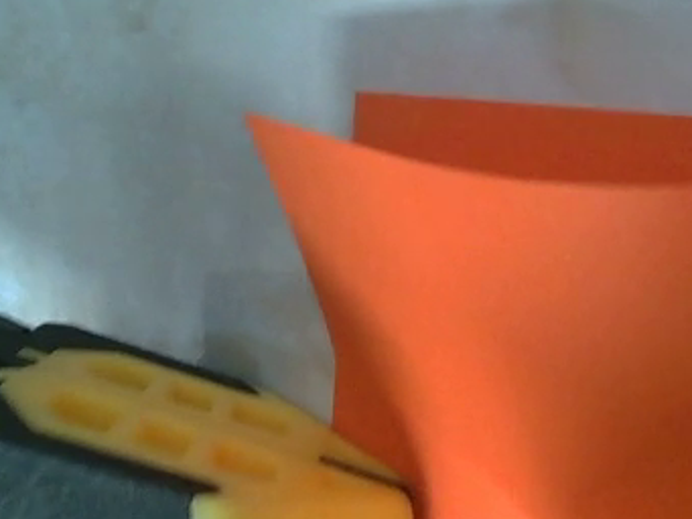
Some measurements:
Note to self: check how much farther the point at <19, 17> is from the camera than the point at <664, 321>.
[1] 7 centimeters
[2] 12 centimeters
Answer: [2]
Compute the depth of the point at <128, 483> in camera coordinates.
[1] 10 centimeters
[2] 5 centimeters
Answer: [1]
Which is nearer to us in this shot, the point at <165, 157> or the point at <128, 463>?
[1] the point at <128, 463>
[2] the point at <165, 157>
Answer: [1]
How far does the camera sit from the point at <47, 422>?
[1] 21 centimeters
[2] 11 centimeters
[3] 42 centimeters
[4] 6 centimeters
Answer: [2]
